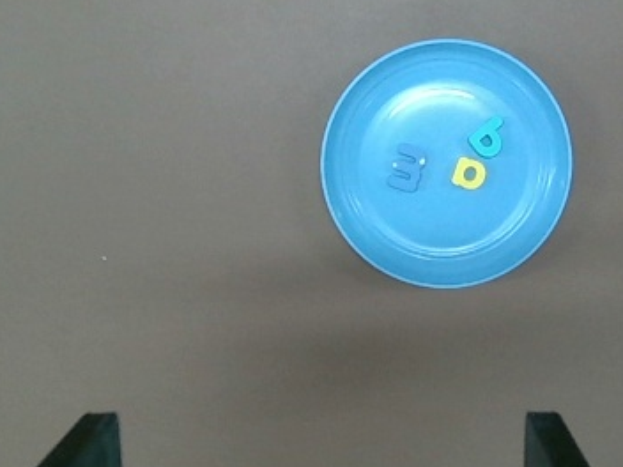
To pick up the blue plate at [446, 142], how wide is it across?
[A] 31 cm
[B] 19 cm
B
